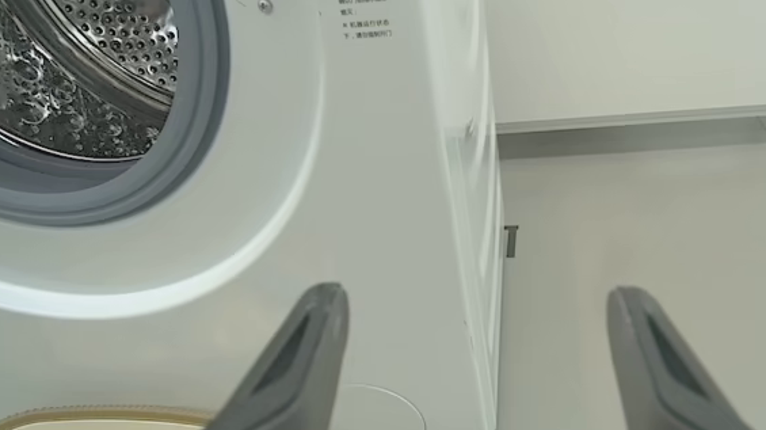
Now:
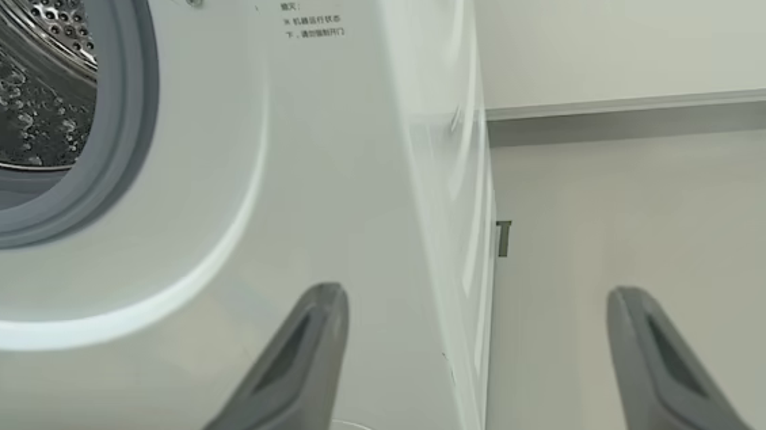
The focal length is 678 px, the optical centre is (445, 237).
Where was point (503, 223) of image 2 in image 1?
[511, 227]
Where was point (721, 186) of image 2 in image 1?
[715, 195]
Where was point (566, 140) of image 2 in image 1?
[568, 153]
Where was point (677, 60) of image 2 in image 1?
[672, 78]
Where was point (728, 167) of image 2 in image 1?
[721, 178]
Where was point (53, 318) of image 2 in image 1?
[114, 291]
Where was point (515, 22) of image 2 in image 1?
[522, 41]
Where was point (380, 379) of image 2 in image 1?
[406, 347]
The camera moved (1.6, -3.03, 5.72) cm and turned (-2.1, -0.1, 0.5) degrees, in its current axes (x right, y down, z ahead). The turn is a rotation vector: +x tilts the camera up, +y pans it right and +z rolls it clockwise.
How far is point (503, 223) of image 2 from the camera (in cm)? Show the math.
In image 1: (511, 227)
Lens distortion: small
Corrected for the turn = (511, 227) rotated by (2.1, 0.1, -0.5) degrees = (512, 202)
Disparity in y = 202 - 223 = -21 px
Pixels from centre = 202 - 237 = -35 px
Depth = (focal length * move down - pixels from centre * move ahead) / disparity = (678 * (-3.03) - (-35) * 5.72) / (-21) = (-2054.34 - (-200.2)) / (-21) = -1854.14 / (-21) = 88.3 cm
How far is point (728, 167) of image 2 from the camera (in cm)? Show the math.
In image 1: (721, 178)
Lens distortion: small
Corrected for the turn = (721, 178) rotated by (2.1, 0.1, -0.5) degrees = (723, 150)
Disparity in y = 150 - 167 = -17 px
Pixels from centre = 150 - 237 = -87 px
Depth = (focal length * move down - pixels from centre * move ahead) / disparity = (678 * (-3.03) - (-87) * 5.72) / (-17) = (-2054.34 - (-497.64)) / (-17) = -1556.7 / (-17) = 91.6 cm
